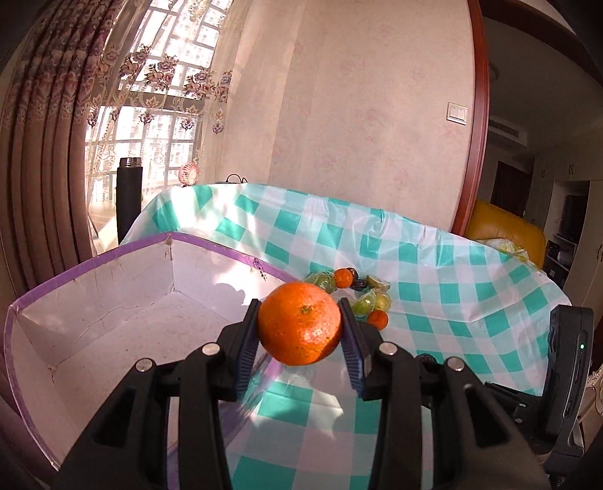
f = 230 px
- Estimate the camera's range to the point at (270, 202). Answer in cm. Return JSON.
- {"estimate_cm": 60.1}
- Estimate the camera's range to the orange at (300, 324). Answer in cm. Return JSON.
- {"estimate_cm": 9.4}
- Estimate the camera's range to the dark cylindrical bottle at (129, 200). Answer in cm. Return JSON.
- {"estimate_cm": 40.1}
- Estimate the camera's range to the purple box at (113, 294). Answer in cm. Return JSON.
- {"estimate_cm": 25.5}
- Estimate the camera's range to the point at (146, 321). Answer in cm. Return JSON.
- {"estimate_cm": 29.3}
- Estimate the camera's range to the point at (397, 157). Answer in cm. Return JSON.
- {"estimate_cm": 88.7}
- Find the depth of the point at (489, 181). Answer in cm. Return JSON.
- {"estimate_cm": 309.9}
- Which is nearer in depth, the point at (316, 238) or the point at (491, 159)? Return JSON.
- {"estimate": "point at (316, 238)"}
